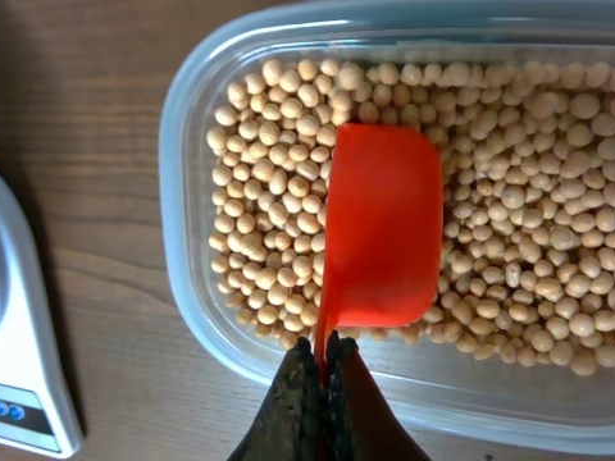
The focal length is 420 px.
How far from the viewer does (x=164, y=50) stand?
0.192m

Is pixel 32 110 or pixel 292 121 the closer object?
pixel 292 121

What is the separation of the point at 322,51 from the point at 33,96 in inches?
6.92

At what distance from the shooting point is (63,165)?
0.227m

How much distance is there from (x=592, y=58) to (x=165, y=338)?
233 millimetres

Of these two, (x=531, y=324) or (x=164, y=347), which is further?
(x=164, y=347)

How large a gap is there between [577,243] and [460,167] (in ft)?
0.132

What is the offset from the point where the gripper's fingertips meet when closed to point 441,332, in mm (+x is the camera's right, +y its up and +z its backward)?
(45, 0, -46)

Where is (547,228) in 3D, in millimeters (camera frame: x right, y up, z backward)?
(71, 1, -122)

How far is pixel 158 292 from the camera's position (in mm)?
234

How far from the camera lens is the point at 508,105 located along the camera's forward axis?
11.8 cm

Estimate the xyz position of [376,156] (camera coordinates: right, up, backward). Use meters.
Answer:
(0.018, 0.019, -0.110)

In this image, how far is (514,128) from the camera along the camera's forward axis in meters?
0.117

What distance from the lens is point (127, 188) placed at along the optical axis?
0.220 metres

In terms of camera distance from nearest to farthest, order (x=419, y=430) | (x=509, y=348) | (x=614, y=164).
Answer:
1. (x=614, y=164)
2. (x=509, y=348)
3. (x=419, y=430)

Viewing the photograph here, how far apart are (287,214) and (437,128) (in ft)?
0.181

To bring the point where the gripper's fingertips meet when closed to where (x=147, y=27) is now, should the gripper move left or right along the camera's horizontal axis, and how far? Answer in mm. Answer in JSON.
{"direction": "left", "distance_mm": 74}

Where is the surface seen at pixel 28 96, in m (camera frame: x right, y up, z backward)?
(-0.149, 0.072, -0.220)

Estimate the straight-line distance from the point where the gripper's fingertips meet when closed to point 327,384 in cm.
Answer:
1.6

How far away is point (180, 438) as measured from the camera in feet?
0.860

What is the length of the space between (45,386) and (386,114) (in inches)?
10.14

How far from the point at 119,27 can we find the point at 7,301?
0.164 meters

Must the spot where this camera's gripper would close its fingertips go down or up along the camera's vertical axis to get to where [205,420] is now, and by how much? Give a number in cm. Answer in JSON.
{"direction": "down", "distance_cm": 8.1}

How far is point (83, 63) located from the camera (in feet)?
0.676

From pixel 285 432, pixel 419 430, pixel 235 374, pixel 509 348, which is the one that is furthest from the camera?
pixel 235 374

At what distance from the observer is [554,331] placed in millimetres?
127

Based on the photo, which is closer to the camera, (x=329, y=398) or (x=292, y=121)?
(x=329, y=398)
